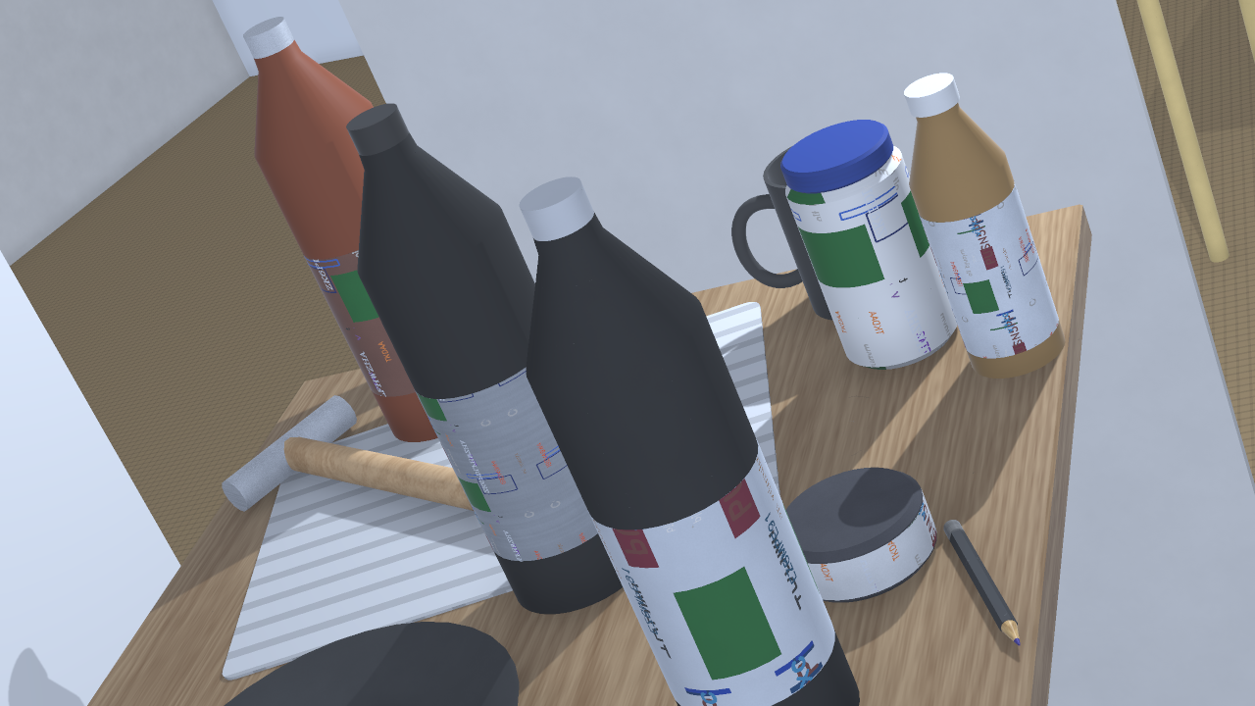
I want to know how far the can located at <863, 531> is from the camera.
1.12 meters

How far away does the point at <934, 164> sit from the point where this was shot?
1.21 meters

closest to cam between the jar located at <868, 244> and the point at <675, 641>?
the point at <675, 641>

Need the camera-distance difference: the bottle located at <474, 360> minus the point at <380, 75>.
-0.76 meters

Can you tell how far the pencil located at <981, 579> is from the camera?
1.08 meters

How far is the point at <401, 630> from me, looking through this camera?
1.23 meters

